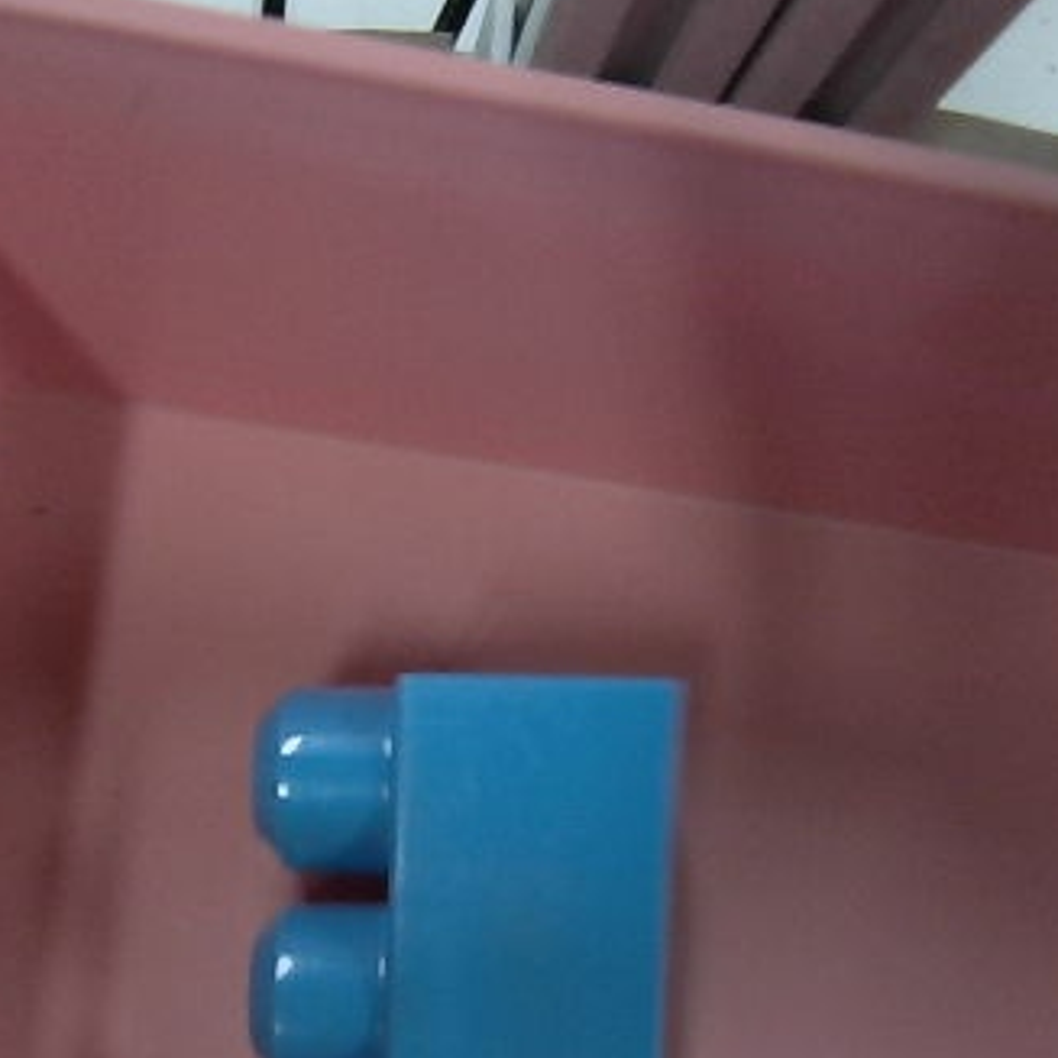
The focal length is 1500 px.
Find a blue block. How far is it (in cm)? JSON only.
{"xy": [490, 994], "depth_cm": 21.5}
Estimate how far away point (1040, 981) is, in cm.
26.0
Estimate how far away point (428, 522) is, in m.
0.26
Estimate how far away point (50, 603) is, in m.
0.24
